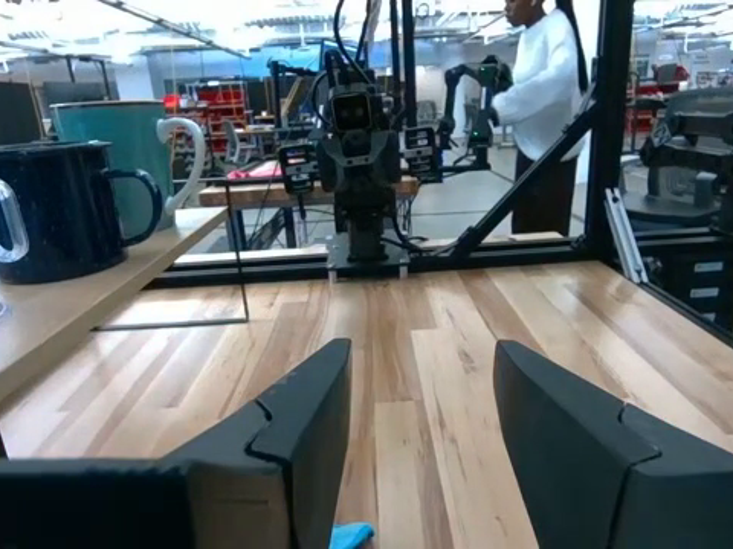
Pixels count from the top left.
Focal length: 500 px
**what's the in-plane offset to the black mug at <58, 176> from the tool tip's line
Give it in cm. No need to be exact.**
left 24cm, up 1cm

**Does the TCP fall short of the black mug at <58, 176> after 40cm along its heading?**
no

